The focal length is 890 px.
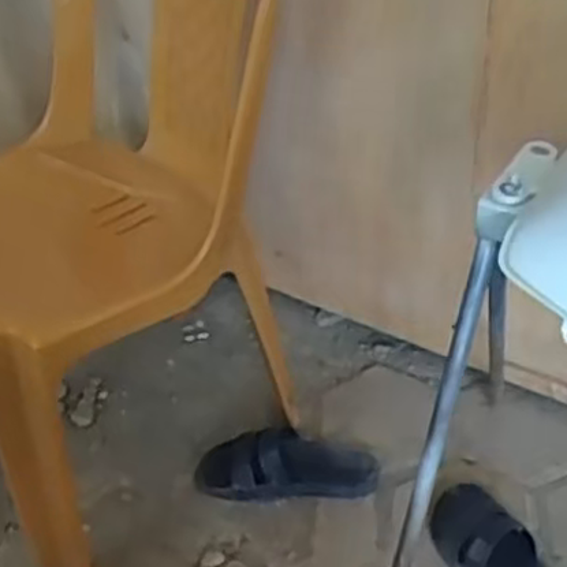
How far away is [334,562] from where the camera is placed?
1.204 m

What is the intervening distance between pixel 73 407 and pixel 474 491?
62.6cm

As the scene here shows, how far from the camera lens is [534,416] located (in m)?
1.345

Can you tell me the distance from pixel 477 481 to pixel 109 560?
20.64 inches

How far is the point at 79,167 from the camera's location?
3.965 feet

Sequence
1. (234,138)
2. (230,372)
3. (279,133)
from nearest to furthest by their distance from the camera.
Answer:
(234,138) < (279,133) < (230,372)

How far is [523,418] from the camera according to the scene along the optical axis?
4.404 feet

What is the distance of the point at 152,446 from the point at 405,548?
0.532 metres

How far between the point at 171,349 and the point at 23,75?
587mm

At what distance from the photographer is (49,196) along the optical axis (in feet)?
3.690

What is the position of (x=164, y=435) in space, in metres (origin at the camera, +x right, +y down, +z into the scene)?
(-0.186, 0.236, 1.381)

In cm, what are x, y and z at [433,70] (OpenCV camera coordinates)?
(21.1, -30.1, 128.5)

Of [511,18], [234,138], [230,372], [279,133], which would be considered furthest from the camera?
[230,372]

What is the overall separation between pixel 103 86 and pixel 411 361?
2.215 ft

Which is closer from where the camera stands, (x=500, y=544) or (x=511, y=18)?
(x=511, y=18)

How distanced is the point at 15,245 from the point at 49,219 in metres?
0.054

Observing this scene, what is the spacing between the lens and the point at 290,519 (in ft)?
4.151

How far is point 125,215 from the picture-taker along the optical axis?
3.813ft

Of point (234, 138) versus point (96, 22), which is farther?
point (96, 22)

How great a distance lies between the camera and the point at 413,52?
1.263 m

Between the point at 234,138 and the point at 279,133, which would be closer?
the point at 234,138

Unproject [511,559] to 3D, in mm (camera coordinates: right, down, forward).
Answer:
(280, 341, 1122)

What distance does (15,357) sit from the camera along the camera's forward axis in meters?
0.927
